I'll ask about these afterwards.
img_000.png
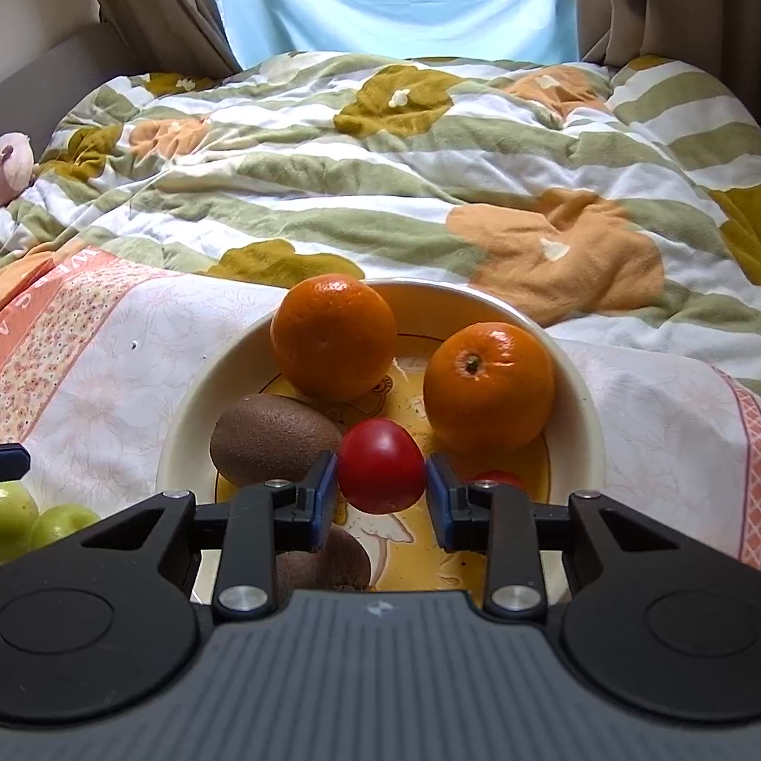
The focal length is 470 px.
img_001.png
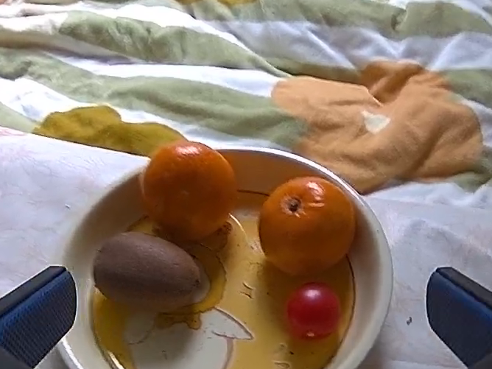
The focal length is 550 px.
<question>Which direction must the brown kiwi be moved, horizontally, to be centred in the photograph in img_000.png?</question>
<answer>right</answer>
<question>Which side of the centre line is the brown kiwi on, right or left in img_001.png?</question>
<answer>left</answer>
